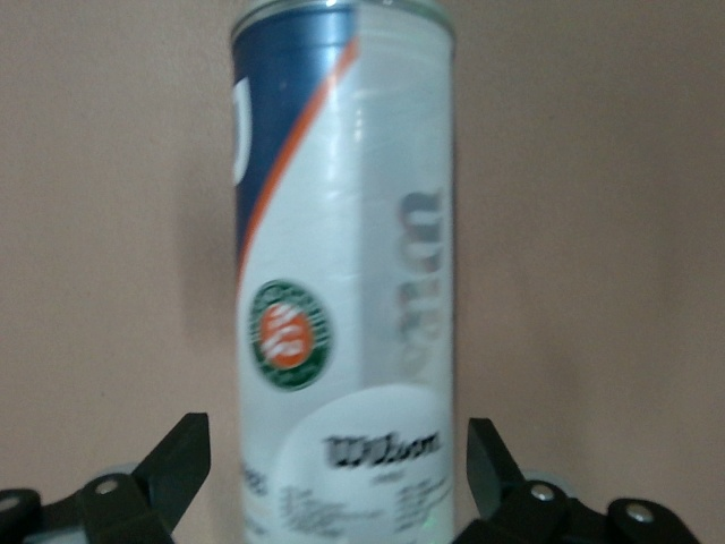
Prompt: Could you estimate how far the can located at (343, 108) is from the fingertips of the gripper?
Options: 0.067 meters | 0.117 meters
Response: 0.117 meters

